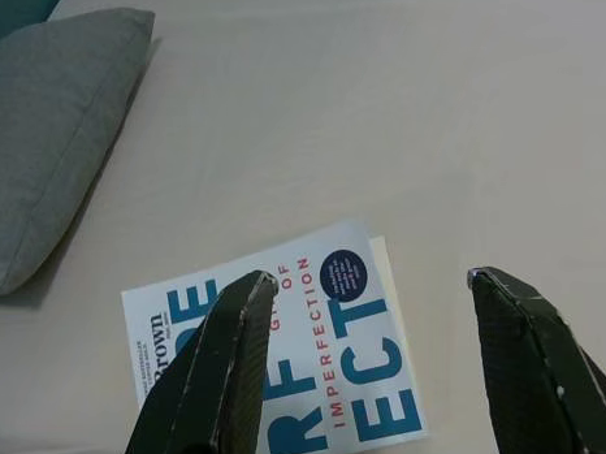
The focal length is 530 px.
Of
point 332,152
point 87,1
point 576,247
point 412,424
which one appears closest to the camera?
point 412,424

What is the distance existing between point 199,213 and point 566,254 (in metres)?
0.313

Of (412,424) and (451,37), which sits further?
(451,37)

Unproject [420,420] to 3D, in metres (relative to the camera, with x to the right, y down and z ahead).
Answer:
(0.073, 0.120, 0.320)

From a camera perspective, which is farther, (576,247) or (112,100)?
(112,100)

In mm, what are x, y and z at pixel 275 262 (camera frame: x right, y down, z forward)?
(-20, 25, 376)

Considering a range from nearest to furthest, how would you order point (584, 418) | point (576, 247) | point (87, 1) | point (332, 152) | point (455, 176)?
1. point (584, 418)
2. point (576, 247)
3. point (455, 176)
4. point (332, 152)
5. point (87, 1)

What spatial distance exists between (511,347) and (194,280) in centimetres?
33.5

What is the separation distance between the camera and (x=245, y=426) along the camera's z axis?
0.271 feet

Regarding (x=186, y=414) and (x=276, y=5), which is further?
(x=276, y=5)

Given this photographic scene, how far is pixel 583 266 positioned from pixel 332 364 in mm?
186

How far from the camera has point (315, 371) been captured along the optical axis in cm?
34.7

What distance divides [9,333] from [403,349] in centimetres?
38.8

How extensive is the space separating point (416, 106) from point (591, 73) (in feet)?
0.506

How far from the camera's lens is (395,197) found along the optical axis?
1.400 ft

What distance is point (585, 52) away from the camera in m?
0.462

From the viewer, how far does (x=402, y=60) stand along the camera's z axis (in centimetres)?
52.3

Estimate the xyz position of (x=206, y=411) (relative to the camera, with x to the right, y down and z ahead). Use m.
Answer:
(-0.013, 0.025, 0.071)

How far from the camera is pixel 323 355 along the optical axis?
1.138ft

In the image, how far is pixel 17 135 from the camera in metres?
0.522

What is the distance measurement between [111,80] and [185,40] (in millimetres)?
118

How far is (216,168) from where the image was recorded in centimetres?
51.9

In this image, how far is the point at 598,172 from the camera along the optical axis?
0.388 meters
